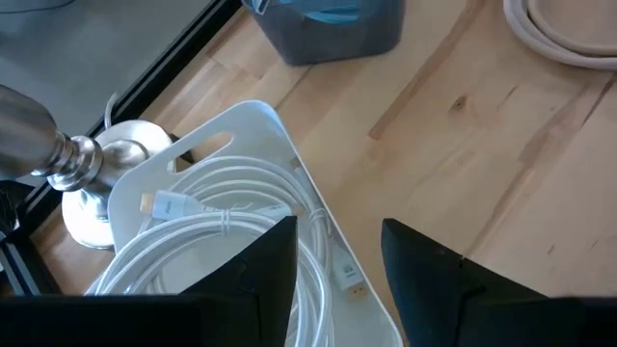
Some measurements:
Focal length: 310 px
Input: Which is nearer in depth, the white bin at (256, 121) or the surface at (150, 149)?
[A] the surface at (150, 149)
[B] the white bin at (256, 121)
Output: B
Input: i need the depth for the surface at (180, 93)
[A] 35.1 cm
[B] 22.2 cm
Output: A
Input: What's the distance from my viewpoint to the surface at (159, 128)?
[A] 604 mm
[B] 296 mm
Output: B
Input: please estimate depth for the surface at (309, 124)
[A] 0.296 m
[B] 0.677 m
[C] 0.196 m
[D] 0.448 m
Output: A
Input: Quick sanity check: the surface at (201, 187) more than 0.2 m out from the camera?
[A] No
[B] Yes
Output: B
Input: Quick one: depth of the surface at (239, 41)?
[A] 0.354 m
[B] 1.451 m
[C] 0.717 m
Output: A
